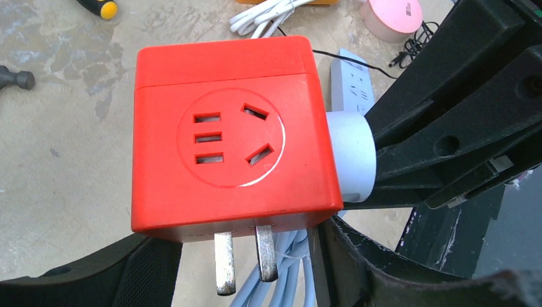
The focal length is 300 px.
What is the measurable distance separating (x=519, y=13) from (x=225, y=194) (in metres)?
0.12

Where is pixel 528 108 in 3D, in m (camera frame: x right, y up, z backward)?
(0.088, 0.015, -0.103)

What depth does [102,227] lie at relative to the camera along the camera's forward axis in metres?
0.28

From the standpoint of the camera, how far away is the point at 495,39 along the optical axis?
10.9 centimetres

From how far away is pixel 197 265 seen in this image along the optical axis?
0.30 metres

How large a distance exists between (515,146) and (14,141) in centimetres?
37.9

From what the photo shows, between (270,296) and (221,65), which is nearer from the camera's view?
(221,65)

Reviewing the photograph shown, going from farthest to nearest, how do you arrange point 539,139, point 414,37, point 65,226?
point 414,37, point 65,226, point 539,139

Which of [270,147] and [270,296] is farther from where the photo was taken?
[270,296]

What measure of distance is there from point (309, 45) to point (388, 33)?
0.44 m

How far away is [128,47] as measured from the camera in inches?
13.40

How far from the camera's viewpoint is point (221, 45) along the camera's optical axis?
0.09 m

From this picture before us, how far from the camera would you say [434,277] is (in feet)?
0.22

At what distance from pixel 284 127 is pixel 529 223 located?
0.55m

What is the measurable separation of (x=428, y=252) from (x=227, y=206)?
0.39 meters

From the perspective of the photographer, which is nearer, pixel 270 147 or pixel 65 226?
pixel 270 147

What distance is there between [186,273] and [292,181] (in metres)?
0.25

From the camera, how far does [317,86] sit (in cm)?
9.1

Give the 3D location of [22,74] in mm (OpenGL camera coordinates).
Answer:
(-235, 74, -280)

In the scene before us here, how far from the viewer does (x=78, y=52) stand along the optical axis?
32.0 cm

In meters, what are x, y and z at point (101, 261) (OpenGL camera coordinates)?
(-0.047, -0.030, -0.082)

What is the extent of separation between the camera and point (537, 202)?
47.7 centimetres

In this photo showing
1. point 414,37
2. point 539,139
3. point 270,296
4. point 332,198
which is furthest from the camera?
point 414,37
